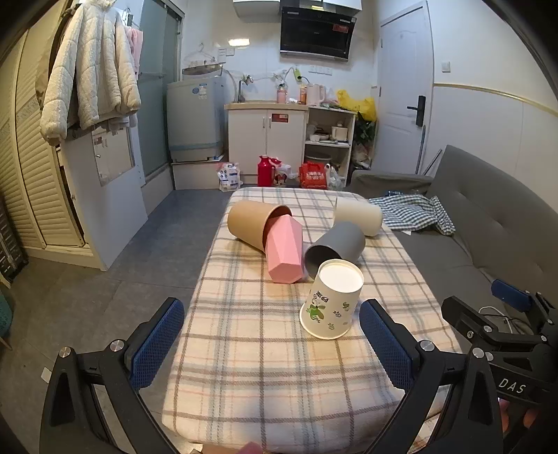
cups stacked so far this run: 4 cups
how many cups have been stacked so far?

4 cups

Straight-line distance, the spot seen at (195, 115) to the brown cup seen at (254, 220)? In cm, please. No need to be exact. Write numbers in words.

One hundred seventy-five centimetres

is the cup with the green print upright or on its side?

The cup with the green print is upright.

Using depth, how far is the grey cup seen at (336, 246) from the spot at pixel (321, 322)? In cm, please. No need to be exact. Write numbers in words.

Eleven centimetres

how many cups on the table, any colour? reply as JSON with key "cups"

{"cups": 5}

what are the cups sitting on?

a table with a plaid cover

